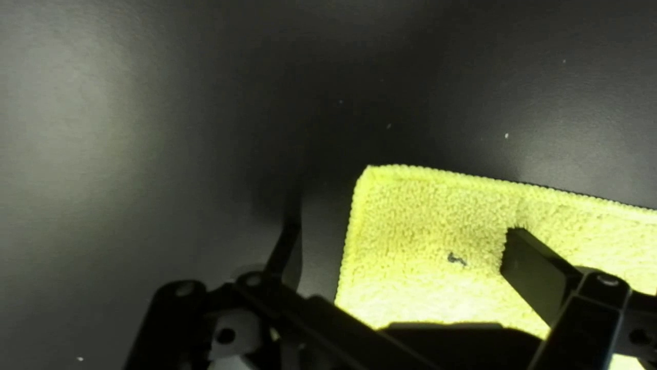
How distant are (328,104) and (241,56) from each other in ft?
0.117

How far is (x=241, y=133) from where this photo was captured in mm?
145

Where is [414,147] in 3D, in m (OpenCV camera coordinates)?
(0.033, -0.016, 0.148)

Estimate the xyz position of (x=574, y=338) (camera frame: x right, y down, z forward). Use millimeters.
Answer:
(55, 34, 84)

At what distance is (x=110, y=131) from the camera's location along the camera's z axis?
14.4 centimetres

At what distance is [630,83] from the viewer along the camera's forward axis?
14.1cm

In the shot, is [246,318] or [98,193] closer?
[246,318]

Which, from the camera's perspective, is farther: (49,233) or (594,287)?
(49,233)

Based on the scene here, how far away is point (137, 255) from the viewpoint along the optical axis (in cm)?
16.2

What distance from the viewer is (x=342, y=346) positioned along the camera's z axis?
0.266ft

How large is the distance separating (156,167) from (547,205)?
156mm

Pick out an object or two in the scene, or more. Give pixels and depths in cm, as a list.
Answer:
- towel (431, 216): 15.1 cm

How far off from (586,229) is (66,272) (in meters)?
0.219

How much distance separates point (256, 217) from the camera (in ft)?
0.515

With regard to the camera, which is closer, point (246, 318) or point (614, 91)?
point (246, 318)

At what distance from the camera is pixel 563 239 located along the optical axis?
153 millimetres

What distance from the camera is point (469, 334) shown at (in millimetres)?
94

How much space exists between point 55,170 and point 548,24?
0.634 ft
